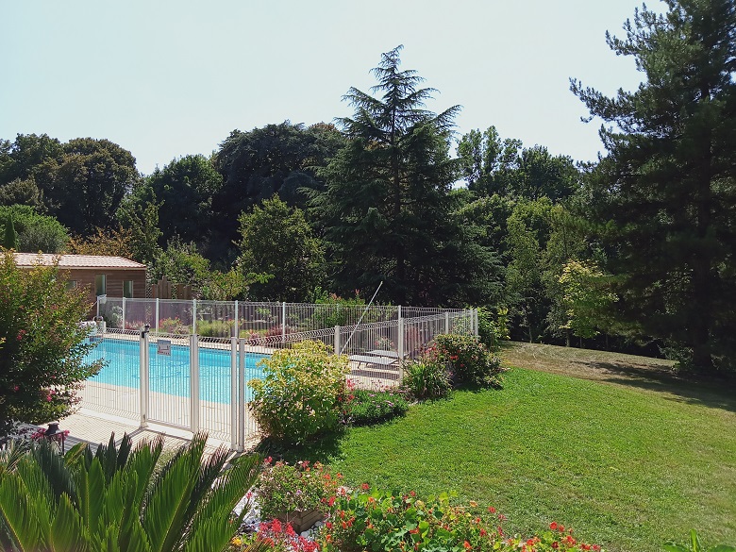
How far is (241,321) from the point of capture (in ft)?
52.1

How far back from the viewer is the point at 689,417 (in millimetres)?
9016

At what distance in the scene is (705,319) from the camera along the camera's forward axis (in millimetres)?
14672

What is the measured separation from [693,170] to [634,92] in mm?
3168

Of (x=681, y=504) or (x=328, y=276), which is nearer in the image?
(x=681, y=504)

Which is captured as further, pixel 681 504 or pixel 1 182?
pixel 1 182

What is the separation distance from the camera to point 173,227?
124 feet

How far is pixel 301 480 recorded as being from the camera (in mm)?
4535

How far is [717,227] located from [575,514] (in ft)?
42.9

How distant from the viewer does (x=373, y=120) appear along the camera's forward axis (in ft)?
68.6

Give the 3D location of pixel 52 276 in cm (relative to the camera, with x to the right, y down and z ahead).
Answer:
(-380, 0, 599)

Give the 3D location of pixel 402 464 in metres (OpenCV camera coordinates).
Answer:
(0.40, 2.21, 5.82)

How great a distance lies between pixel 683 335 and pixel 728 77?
25.4ft

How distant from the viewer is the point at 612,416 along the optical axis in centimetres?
836

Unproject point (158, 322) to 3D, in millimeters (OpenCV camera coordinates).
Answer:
(-7217, 1597, 17172)

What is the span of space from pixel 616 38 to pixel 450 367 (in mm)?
13797

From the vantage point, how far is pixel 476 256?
2062 centimetres

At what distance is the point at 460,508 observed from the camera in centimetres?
402

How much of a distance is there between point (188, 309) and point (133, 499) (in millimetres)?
15222

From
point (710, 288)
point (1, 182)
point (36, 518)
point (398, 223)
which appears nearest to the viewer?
point (36, 518)

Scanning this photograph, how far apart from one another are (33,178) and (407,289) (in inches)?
1290

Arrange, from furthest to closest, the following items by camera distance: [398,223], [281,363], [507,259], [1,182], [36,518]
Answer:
[1,182], [507,259], [398,223], [281,363], [36,518]

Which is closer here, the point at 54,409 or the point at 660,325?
the point at 54,409
